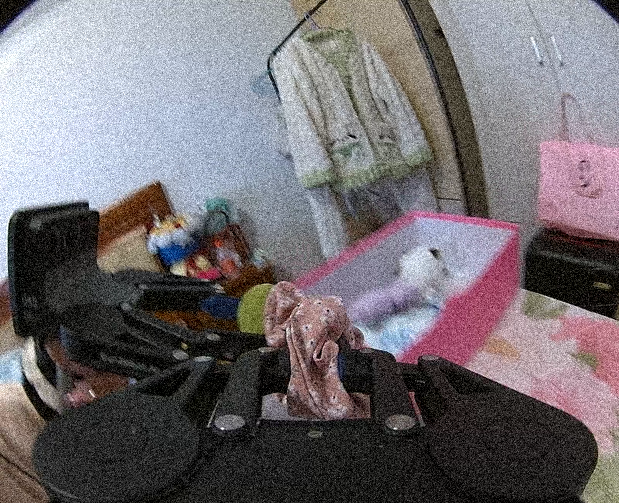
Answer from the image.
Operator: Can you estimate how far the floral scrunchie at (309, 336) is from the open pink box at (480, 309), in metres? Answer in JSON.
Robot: {"estimate_m": 0.256}
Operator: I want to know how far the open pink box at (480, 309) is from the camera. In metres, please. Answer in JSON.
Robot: {"estimate_m": 0.289}
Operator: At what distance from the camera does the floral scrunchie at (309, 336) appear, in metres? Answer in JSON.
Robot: {"estimate_m": 0.116}
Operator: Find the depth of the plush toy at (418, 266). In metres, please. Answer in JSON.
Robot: {"estimate_m": 0.407}
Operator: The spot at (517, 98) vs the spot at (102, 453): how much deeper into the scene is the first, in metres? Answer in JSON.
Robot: {"estimate_m": 0.566}
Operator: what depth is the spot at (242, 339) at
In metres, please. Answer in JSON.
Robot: {"estimate_m": 0.154}
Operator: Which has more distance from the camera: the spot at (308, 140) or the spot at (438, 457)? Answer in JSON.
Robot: {"estimate": "spot at (308, 140)"}
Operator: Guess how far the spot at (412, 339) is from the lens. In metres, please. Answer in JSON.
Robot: {"estimate_m": 0.317}
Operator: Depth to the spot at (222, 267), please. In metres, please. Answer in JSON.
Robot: {"estimate_m": 1.208}
